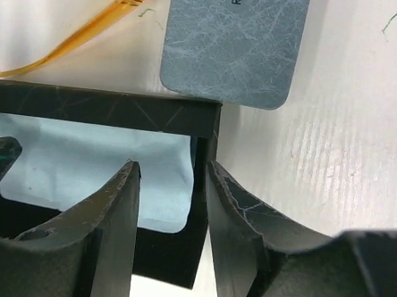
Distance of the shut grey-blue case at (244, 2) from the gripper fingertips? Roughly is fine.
Roughly 3 inches.
